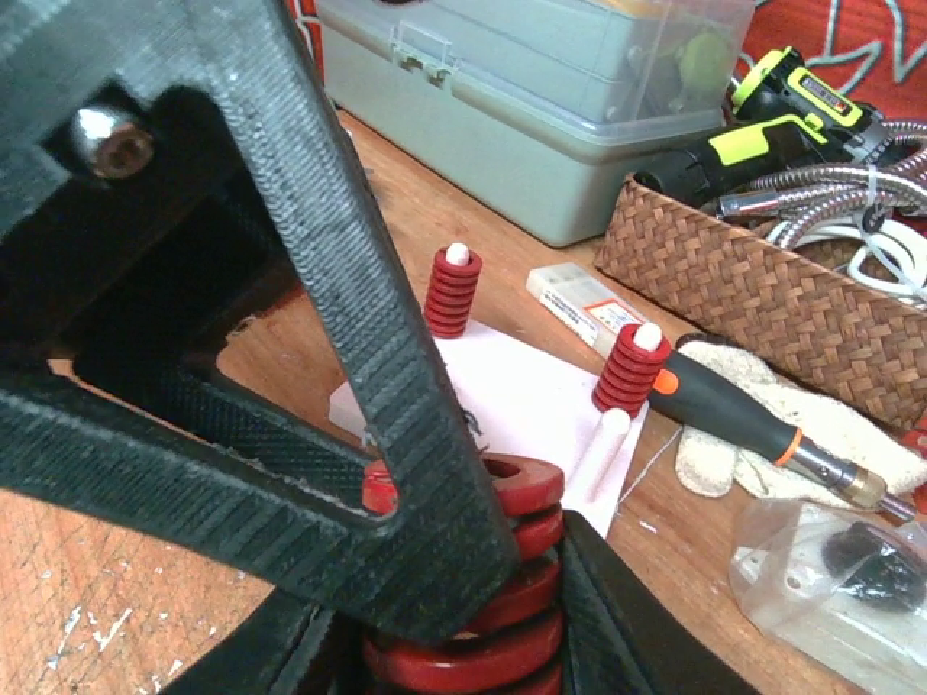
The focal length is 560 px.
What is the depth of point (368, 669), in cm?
7.6
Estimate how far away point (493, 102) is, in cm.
48.0
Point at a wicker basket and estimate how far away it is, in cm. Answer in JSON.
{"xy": [826, 329], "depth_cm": 38.4}
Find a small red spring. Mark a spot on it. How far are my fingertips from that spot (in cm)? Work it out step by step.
Where the fingertips would meet: at (464, 538), depth ≈ 9.6 cm
Small red spring: at (632, 365), depth ≈ 30.7 cm
Ahead = object depth − fingertip depth = 30.7 − 9.6 = 21.1 cm
Right of the fingertips ≈ 9.4 cm
Down from the fingertips ≈ -2.2 cm
Distance = √(ahead² + right² + down²) = √(21.1² + 9.4² + (-2.2)²) = 23.2 cm
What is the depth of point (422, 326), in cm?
6.0
